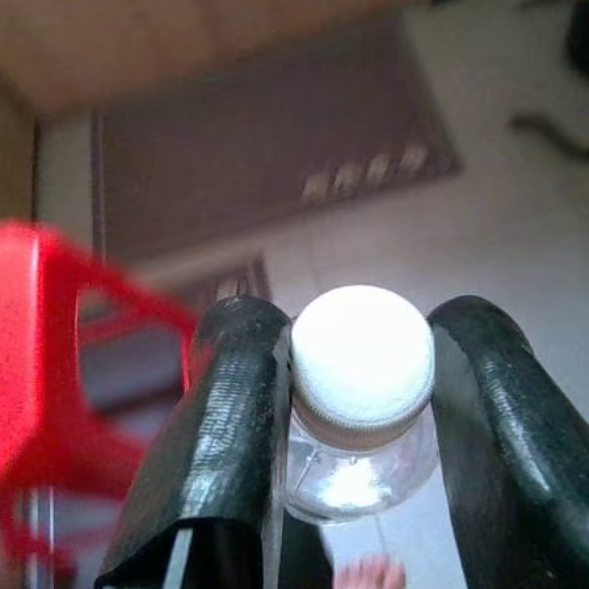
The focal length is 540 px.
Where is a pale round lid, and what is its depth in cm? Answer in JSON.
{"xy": [364, 349], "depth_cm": 8.7}
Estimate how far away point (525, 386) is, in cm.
6.6
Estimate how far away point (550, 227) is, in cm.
89.0
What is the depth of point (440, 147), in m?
0.996
